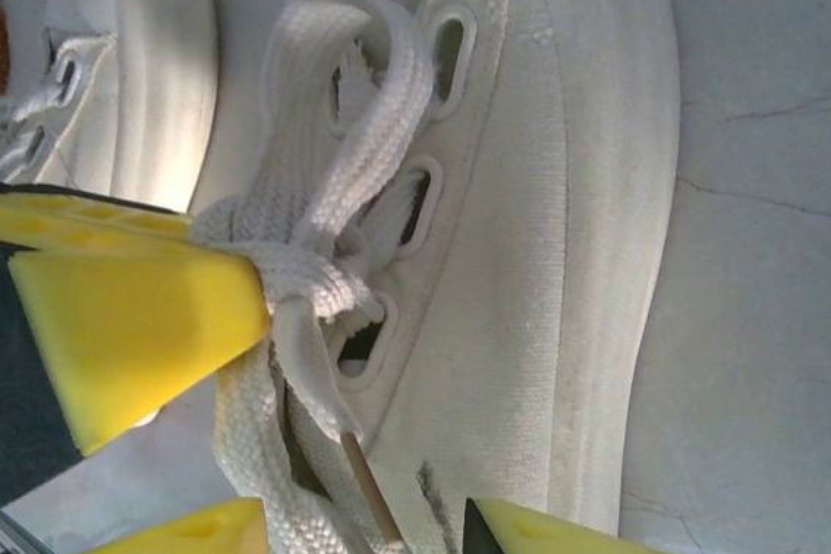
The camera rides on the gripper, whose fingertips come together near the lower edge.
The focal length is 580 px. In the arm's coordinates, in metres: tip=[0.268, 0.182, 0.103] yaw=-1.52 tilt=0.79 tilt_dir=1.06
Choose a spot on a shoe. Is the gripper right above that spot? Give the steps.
Shoe: pixel (115, 119)
Where the gripper would land: (449, 483)
Error right in the image ~ -0.174 m
Error up in the image ~ 0.106 m
Image right, in the arm's axes = (cos(yaw), sin(yaw)) = (cos(-1.52), sin(-1.52)) = (0.051, -0.999)
Image up, in the arm's axes = (-sin(yaw), cos(yaw)) = (0.999, 0.051)
Move = error right * image right + error up * image up = -0.174 * (0.051, -0.999) + 0.106 * (0.999, 0.051) = (0.097, 0.179) m
Target = tip + move = (0.268, 0.182) + (0.097, 0.179) = (0.365, 0.361) m
Distance to move = sqrt(0.097**2 + 0.179**2) = 0.204 m
Lined up (within 0.02 m)? 0.204 >= 0.02, so no
